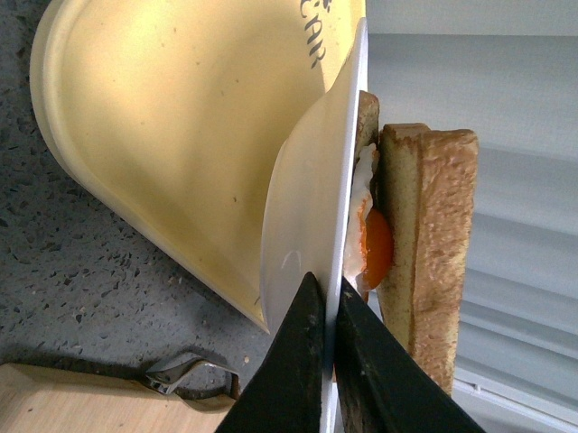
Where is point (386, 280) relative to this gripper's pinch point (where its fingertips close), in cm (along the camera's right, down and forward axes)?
(2.6, 0.3, 3.1)

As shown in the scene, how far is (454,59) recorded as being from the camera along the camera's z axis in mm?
292

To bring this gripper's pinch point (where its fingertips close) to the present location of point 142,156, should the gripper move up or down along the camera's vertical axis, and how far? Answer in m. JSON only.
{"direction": "up", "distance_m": 0.040}

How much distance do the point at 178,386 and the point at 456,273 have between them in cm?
14.5

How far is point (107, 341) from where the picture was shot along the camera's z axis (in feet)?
0.44

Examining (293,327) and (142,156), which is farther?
(142,156)

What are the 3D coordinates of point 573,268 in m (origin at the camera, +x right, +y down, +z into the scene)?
(0.355, 0.058, 0.446)

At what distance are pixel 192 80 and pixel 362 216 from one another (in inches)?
3.18

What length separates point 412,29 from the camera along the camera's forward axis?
27.1 centimetres

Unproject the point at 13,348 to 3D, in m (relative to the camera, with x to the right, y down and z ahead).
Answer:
(-0.078, 0.036, 0.101)

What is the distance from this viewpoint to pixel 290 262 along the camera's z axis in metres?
0.12

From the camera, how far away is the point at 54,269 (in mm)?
108

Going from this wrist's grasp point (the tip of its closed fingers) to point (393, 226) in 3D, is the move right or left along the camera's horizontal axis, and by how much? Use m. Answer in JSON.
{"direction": "right", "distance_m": 0.026}

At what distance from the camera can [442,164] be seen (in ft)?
0.34

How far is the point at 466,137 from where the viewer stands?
10.1cm

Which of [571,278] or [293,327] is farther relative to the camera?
[571,278]

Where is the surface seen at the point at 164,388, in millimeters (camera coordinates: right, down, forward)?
(-55, 73, 158)

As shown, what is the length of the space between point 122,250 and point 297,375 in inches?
3.65

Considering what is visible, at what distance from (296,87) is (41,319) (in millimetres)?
167

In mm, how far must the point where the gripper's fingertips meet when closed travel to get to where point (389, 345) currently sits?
32

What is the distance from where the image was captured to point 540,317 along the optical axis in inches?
22.86

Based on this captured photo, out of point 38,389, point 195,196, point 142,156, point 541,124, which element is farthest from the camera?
point 541,124

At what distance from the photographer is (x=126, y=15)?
101 millimetres

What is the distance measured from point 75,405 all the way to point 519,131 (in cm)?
35.2

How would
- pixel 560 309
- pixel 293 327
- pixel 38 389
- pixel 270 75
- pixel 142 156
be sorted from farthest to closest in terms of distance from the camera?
pixel 560 309 → pixel 270 75 → pixel 142 156 → pixel 38 389 → pixel 293 327

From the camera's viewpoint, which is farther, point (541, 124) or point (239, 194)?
point (541, 124)
